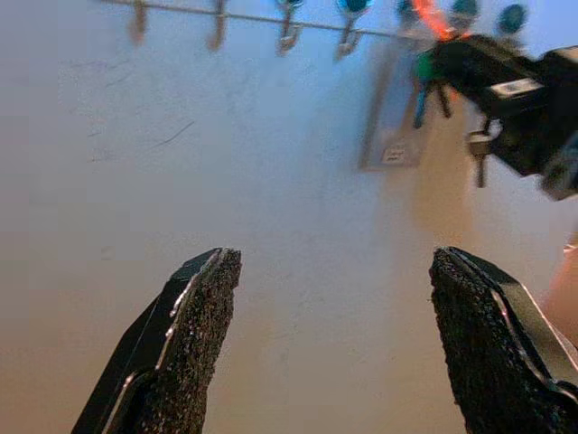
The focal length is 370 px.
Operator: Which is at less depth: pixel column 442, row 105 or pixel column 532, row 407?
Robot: pixel column 532, row 407
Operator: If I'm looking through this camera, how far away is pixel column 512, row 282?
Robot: approx. 80 millimetres
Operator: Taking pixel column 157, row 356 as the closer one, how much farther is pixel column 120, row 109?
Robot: approx. 143 millimetres
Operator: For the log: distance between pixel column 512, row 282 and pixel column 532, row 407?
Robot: approx. 26 millimetres
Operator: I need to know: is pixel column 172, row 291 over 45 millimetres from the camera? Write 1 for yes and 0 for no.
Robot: 1
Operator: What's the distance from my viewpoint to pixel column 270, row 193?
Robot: approx. 259 millimetres
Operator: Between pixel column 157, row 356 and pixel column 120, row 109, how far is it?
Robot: approx. 183 millimetres
